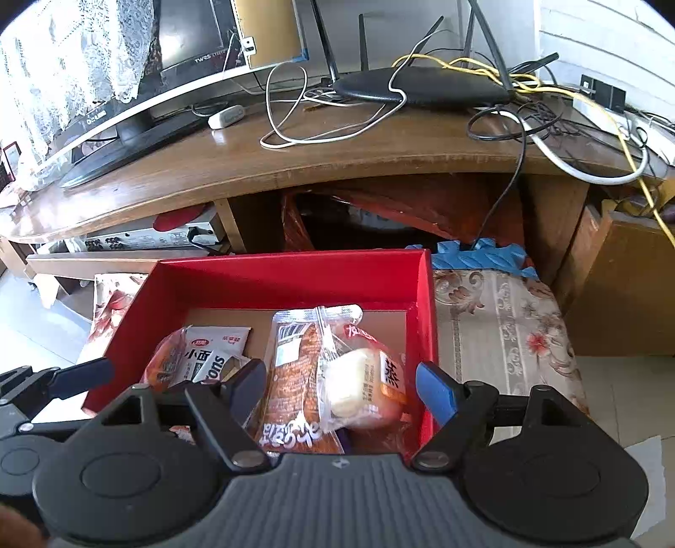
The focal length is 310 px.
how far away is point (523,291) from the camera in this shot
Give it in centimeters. 27.6
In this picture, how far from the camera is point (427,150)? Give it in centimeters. 24.8
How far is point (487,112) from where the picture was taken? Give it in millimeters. 257
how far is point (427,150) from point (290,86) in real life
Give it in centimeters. 48.2
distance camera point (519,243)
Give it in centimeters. 38.9
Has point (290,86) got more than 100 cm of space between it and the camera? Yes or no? no
